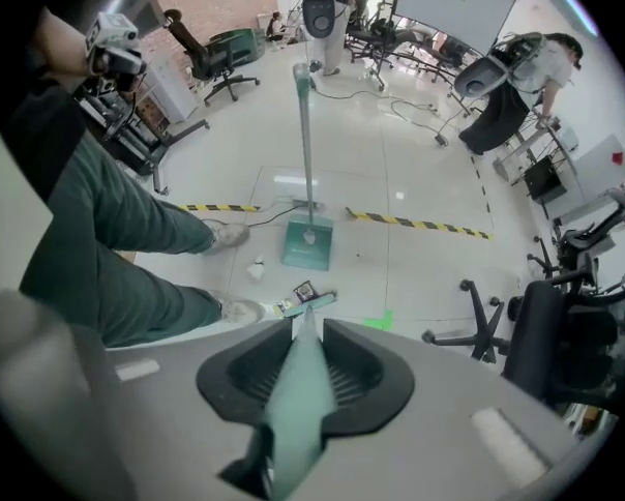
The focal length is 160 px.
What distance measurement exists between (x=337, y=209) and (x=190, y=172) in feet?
3.79

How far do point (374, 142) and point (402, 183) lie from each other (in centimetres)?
38.3

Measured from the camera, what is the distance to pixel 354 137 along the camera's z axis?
0.95 metres

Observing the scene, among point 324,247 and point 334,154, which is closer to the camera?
point 324,247

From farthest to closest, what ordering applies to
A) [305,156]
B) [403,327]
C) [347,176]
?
[347,176] > [403,327] > [305,156]

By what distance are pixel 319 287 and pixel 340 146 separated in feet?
3.02

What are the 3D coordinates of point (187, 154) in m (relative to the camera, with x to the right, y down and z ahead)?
(-1.085, -0.828, 0.997)

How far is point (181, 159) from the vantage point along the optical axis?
38.94 inches

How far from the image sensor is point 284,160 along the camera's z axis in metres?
0.92

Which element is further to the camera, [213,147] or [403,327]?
[213,147]

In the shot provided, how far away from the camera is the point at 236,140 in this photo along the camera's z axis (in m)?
0.99

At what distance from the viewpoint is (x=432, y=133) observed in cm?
97.9

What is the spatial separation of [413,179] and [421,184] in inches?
2.58

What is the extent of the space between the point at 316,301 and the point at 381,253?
1.356 feet

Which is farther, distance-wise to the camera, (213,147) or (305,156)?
(213,147)

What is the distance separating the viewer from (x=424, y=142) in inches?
37.32

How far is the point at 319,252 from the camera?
2.550 feet

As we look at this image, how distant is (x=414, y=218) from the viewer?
81.1 cm

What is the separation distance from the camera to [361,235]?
79.7cm

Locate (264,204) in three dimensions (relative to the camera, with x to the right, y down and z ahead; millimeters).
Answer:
(-277, -265, 850)

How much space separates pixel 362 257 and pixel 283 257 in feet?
1.32

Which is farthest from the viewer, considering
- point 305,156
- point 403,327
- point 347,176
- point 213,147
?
point 213,147

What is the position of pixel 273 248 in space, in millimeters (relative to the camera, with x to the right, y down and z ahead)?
(-201, -8, 793)
